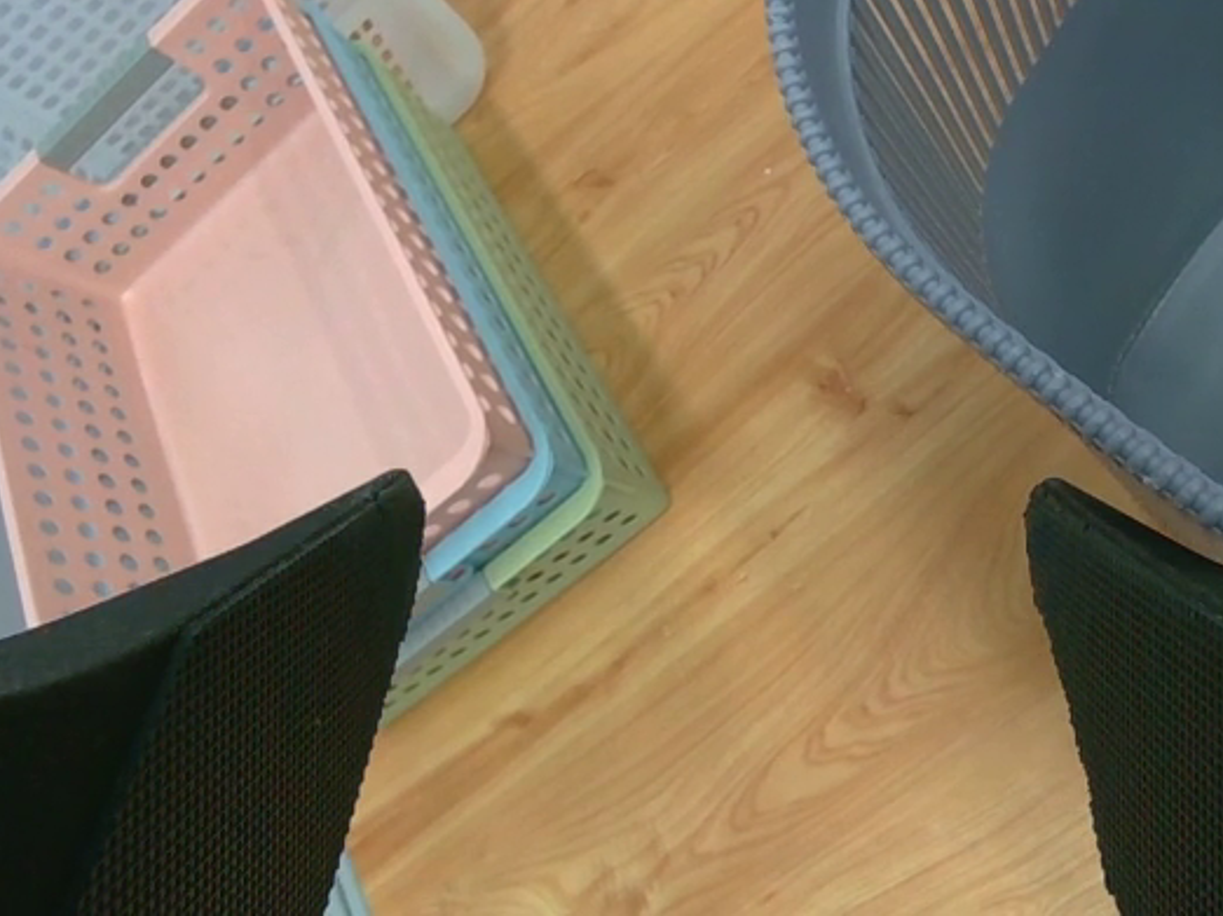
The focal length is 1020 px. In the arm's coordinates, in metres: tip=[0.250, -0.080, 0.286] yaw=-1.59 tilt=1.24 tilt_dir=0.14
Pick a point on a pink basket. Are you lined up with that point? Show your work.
Pink basket: at (228, 343)
Spot straight below the gripper: (1026, 631)
Error right in the picture ≈ -0.366 m
Error up in the picture ≈ 0.138 m
Picture right, in the arm's axes = (cos(yaw), sin(yaw)) = (cos(-1.59), sin(-1.59)) = (-0.019, -1.000)
Picture up, in the arm's axes = (-sin(yaw), cos(yaw)) = (1.000, -0.019)
Move = error right * picture right + error up * picture up = -0.366 * (-0.019, -1.000) + 0.138 * (1.000, -0.019) = (0.145, 0.363) m
Goal = tip + move = (0.250, -0.080) + (0.145, 0.363) = (0.395, 0.283) m
Distance to move = sqrt(0.145^2 + 0.363^2) = 0.391 m
Lined up (within 0.02 m)? 0.391 >= 0.02, so no
